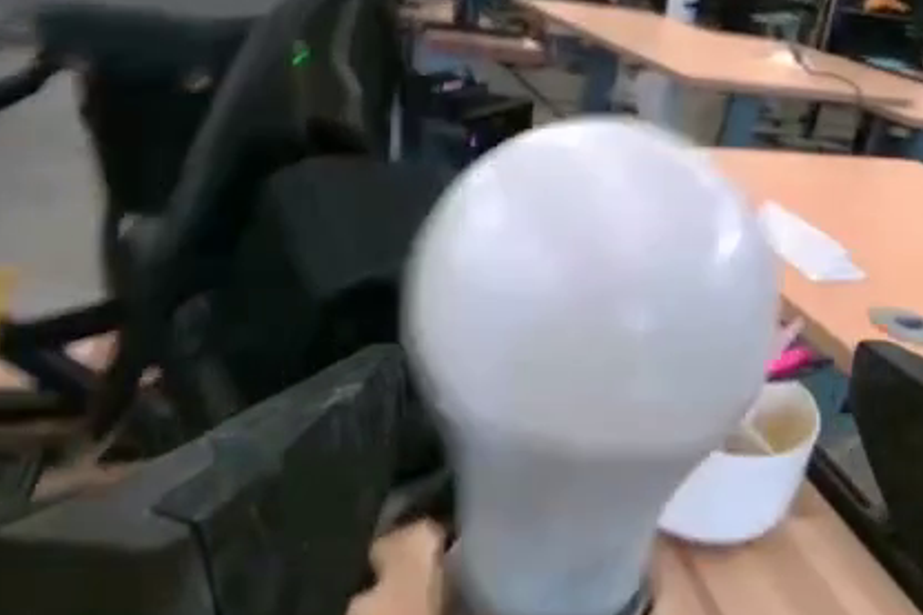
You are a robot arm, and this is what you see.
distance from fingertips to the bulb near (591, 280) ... 19 millimeters
